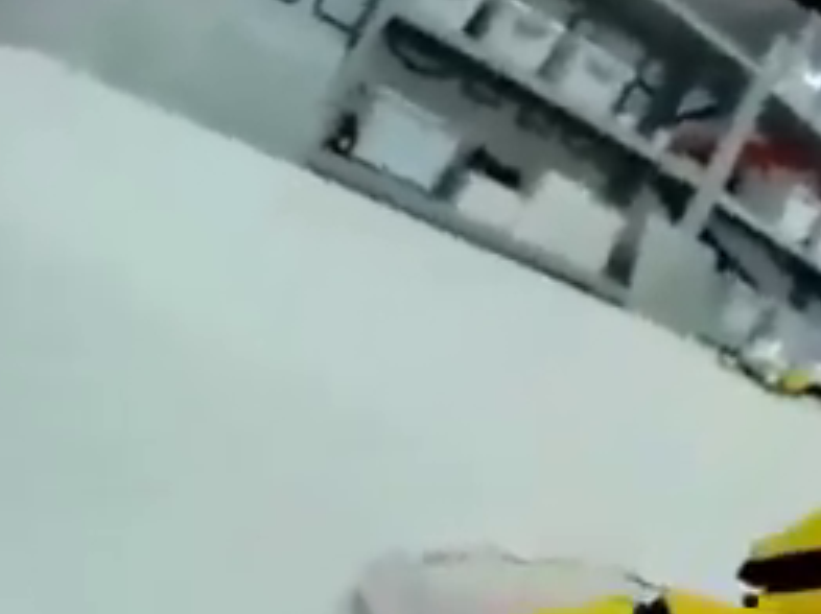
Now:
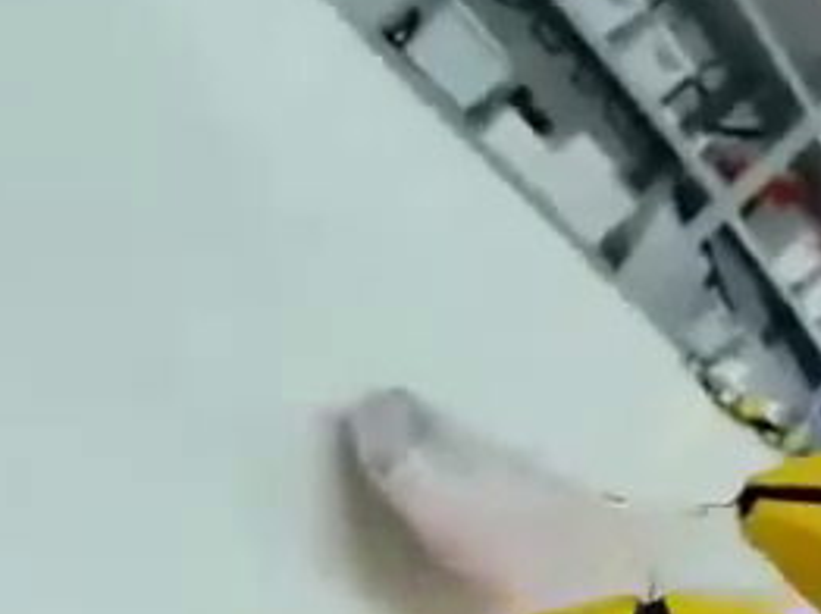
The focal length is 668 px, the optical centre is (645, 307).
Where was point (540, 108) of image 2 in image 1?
[501, 161]
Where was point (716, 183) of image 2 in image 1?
[693, 171]
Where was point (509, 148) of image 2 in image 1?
[484, 212]
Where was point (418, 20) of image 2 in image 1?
[354, 121]
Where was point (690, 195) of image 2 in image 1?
[674, 192]
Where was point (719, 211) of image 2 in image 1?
[706, 196]
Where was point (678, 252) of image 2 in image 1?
[679, 252]
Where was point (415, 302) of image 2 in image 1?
[409, 433]
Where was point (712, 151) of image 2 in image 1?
[678, 142]
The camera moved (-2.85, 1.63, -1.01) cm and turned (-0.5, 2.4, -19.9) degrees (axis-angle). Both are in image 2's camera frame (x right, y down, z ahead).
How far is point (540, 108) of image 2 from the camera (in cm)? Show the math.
Same point in image 1: (501, 161)
Lens distortion: too large to triangulate
Depth by eye ≈ 297.7 cm
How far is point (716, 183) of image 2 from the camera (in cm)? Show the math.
Same point in image 1: (693, 171)
Lens distortion: small
Without the rotation = (693, 171) rotated by (0.5, -2.4, 19.9) degrees = (710, 185)
Parallax in x = 710 - 716 = -6 px, too small to triangulate
Depth by eye ≈ 280.8 cm
